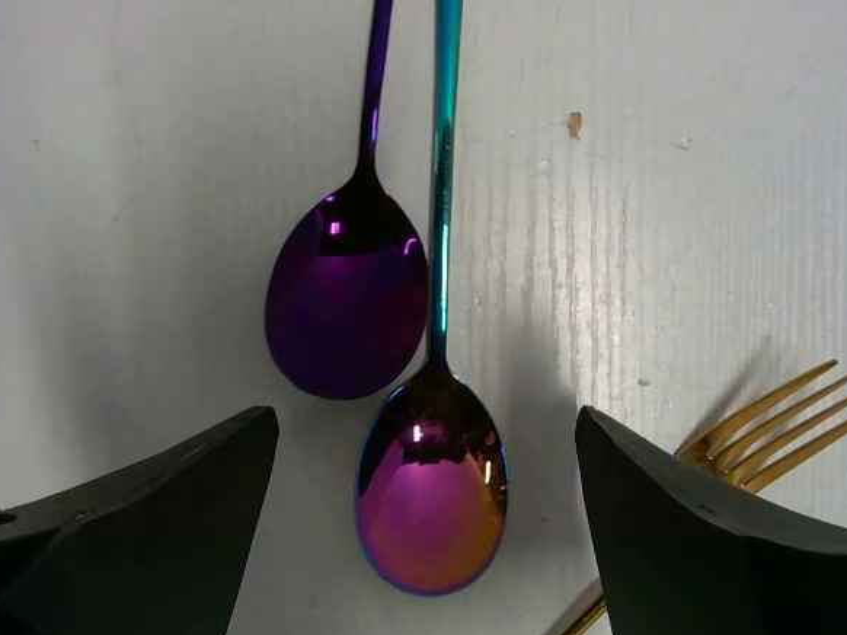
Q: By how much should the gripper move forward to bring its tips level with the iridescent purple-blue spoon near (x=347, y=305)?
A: 0.01 metres
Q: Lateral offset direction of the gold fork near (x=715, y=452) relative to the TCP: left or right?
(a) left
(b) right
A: (b)
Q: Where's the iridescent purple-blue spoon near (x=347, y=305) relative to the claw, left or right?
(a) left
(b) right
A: (a)
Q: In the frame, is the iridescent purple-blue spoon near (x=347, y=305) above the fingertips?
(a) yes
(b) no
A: (a)
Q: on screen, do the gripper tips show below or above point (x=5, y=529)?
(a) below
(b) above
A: (b)
